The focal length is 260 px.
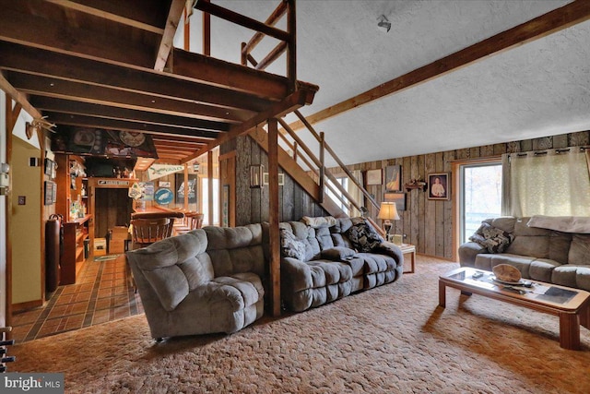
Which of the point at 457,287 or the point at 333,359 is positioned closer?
the point at 333,359

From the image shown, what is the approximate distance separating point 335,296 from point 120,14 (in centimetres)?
326

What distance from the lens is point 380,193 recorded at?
22.4 ft

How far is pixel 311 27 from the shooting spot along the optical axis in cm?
338

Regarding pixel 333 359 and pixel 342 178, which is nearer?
pixel 333 359

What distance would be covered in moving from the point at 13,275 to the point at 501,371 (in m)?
4.92

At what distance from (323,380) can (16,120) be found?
3.59 m

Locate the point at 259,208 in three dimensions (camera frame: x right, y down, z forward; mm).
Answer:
(-543, 183, 4051)

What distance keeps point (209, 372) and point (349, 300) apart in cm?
196

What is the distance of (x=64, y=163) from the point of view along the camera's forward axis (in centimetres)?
407

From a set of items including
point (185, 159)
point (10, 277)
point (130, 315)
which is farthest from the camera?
point (185, 159)

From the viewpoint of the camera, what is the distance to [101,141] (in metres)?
3.92

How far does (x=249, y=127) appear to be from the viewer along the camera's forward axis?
11.0ft

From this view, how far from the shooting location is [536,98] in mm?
3592

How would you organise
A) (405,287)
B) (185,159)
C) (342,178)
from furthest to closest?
(342,178) > (185,159) > (405,287)

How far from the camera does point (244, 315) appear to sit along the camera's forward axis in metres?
2.63

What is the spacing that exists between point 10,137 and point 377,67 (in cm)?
431

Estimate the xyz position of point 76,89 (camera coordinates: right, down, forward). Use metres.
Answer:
(-2.03, -1.00, 2.46)

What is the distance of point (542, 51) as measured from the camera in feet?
9.83

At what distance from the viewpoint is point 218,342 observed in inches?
95.0

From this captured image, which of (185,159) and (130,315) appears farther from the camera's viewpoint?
(185,159)

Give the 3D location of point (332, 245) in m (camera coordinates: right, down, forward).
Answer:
(0.59, 0.77, 4.16)

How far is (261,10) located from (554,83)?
374 cm
